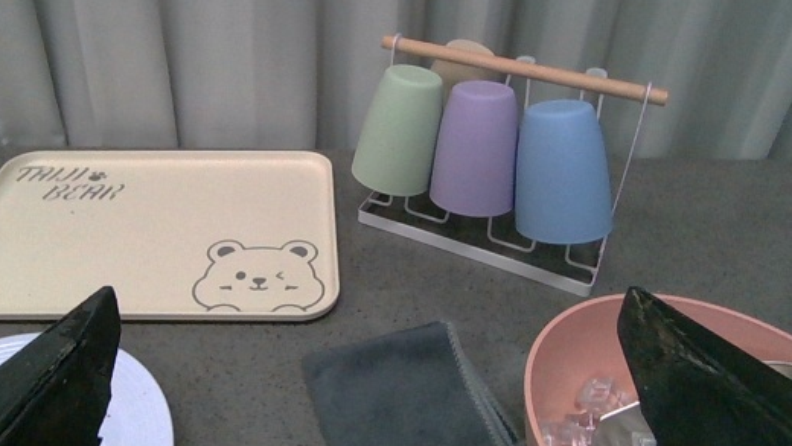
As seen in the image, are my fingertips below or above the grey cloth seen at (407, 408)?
above

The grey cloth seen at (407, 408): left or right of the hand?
right

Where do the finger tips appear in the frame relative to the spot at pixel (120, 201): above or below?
below

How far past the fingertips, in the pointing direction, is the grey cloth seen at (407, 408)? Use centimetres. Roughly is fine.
21

